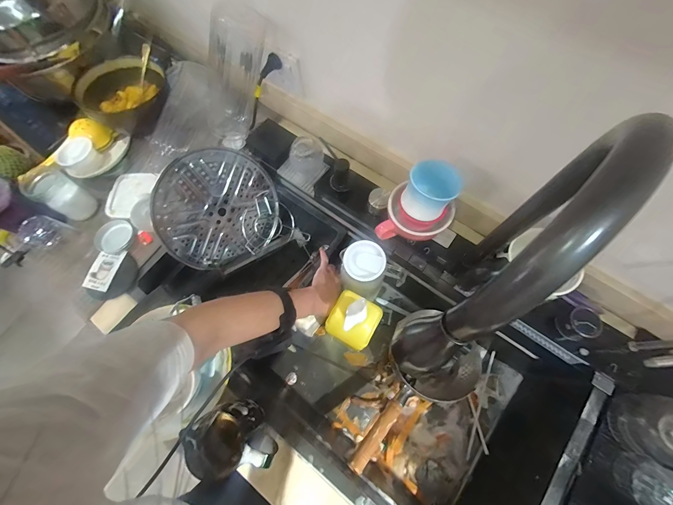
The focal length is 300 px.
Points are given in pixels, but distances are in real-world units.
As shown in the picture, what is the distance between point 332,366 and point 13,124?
0.850m

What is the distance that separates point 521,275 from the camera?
0.551ft

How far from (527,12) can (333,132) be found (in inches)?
13.66

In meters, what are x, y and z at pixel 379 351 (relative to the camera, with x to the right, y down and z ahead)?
(0.098, 0.223, 0.676)

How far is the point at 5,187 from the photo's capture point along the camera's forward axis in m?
0.488

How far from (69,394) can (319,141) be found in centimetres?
47.8

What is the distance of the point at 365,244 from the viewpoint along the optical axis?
1.726 ft

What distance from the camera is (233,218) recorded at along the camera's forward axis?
2.065 feet

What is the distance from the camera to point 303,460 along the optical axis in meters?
0.444

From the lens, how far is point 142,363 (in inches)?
8.98

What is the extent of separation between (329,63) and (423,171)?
294 millimetres

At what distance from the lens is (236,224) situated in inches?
25.00

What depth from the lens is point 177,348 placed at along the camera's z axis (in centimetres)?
26.0

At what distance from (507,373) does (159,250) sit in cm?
75.6

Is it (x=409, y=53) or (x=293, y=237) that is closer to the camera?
(x=409, y=53)

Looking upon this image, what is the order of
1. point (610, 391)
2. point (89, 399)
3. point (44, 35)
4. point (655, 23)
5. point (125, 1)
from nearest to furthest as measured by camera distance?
point (89, 399) → point (655, 23) → point (610, 391) → point (44, 35) → point (125, 1)

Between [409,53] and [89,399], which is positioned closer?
[89,399]

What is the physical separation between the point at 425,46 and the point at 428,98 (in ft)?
0.239

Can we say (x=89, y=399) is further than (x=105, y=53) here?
No

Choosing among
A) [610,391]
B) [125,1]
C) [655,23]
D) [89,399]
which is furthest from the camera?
[125,1]

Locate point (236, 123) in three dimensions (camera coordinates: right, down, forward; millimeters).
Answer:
(-218, -283, 655)

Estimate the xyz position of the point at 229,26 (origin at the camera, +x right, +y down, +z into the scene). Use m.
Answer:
(-0.175, -0.369, 0.489)

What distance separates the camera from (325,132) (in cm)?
62.3
